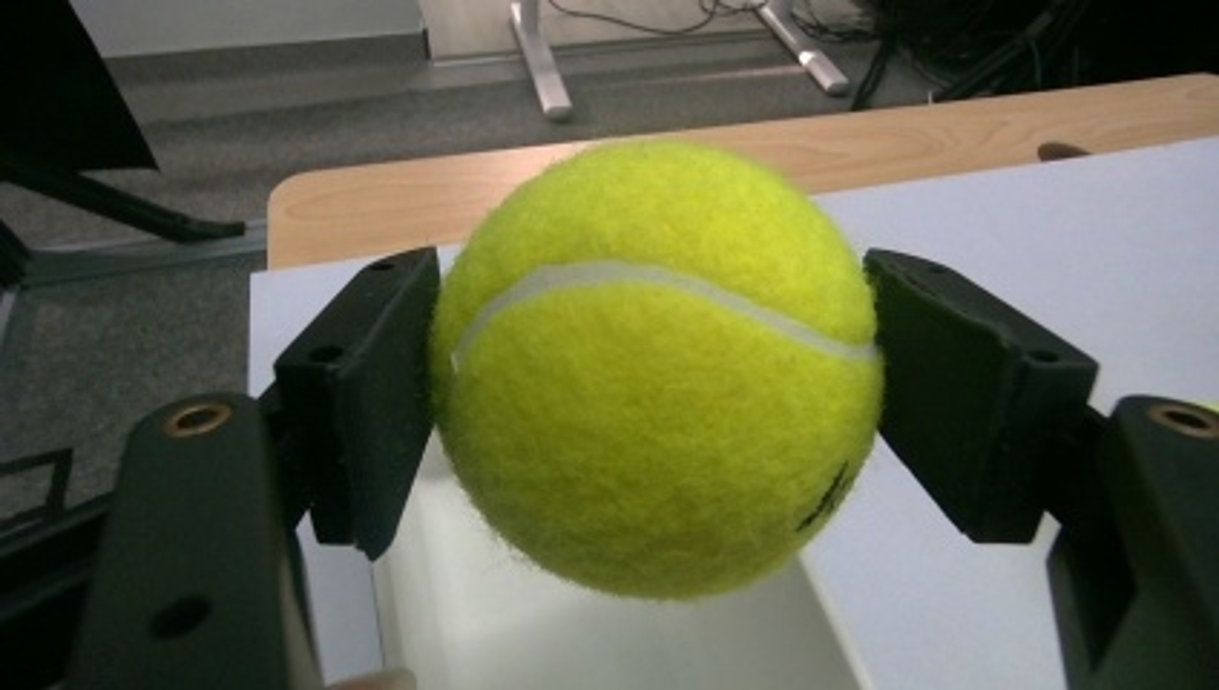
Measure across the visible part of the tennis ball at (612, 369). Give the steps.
Physical size ~ 6.7 cm
Edges: (432, 369), (881, 369)
Apparent size = 881 - 432 = 449 px
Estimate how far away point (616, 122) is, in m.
1.576
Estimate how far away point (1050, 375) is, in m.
0.074
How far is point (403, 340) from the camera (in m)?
0.091
